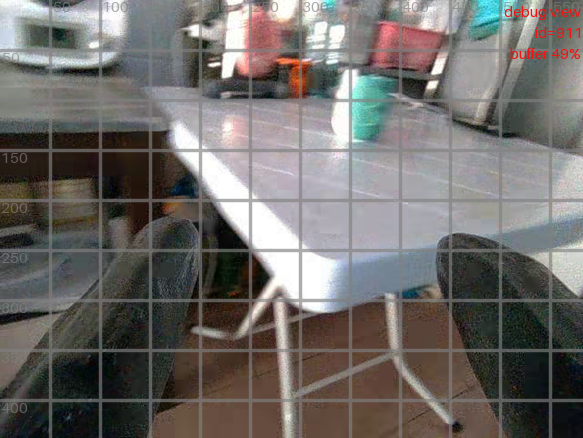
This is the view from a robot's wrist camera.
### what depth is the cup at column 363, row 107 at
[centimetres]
54.1 centimeters

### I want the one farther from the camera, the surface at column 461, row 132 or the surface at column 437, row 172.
The surface at column 461, row 132

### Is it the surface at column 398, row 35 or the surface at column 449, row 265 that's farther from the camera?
The surface at column 398, row 35

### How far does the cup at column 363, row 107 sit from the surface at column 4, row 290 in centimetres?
90.5 centimeters

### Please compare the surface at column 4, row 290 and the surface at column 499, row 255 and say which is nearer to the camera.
The surface at column 499, row 255

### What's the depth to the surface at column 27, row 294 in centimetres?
86.7 centimeters

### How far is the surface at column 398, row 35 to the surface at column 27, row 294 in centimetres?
120.3 centimeters

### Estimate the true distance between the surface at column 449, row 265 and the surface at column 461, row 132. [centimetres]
78.4 centimeters

